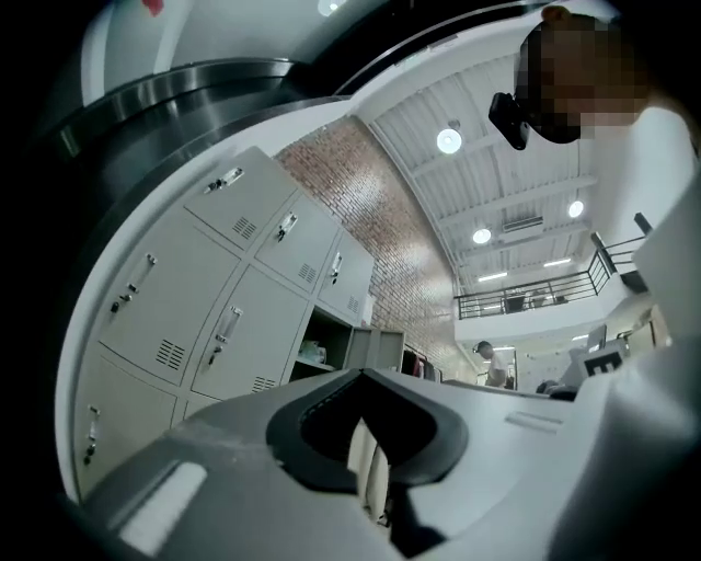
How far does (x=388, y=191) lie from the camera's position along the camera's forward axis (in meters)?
2.50

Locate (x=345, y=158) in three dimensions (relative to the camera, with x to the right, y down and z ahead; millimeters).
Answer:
(-92, -1591, 1819)

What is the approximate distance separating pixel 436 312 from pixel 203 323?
3.31 metres

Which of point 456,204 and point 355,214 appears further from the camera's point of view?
point 456,204

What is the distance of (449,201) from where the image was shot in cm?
373.5

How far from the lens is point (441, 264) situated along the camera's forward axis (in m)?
3.94

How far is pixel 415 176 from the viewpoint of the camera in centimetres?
350.3

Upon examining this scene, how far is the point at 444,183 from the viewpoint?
11.262 ft

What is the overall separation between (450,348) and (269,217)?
4.21 metres

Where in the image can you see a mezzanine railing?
[538, 289]

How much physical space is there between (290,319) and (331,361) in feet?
1.07

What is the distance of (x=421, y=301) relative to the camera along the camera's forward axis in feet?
8.15

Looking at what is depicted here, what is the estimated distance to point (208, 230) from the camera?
403 mm

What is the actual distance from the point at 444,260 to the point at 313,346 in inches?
178.98

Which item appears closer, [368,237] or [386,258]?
[368,237]

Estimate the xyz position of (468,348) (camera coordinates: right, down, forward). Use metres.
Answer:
(3.206, 1.845, 3.873)

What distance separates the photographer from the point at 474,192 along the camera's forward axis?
3.33m
